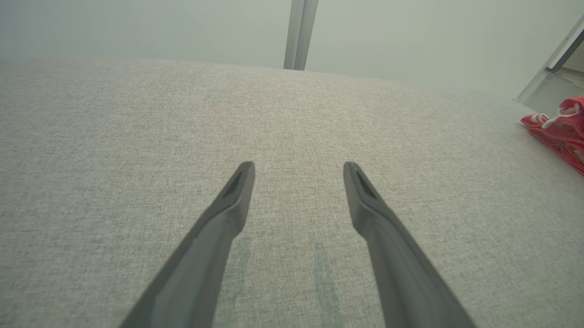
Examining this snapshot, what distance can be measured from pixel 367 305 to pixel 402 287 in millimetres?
73

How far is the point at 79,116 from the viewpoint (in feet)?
0.60

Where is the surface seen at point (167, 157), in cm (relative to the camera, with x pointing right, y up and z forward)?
(-9.3, 0.3, 16.4)

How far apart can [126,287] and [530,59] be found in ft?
3.99

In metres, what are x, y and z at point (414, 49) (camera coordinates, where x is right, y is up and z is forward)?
(0.376, 0.345, 0.677)

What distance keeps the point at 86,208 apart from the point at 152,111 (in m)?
0.10

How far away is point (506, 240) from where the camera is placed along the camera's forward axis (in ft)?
0.54

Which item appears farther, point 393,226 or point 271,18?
point 271,18

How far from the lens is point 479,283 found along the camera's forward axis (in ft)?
0.46

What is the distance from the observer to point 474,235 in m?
0.16

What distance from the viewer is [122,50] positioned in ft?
1.78

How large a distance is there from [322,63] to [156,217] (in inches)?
25.80

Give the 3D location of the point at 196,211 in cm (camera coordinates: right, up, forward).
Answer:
(-6.0, -3.1, 13.9)

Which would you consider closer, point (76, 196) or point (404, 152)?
point (76, 196)

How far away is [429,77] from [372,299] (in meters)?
0.85

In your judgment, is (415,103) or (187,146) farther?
(415,103)

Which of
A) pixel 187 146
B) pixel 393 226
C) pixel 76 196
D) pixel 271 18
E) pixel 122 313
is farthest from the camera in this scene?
pixel 271 18

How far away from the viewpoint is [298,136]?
207 millimetres

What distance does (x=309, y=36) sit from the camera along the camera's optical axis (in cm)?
60.9

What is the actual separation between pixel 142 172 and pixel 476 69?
101.5 centimetres

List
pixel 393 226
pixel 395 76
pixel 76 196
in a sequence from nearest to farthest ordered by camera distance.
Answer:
pixel 393 226 < pixel 76 196 < pixel 395 76

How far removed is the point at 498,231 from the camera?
170 mm

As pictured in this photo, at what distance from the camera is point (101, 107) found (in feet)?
0.64
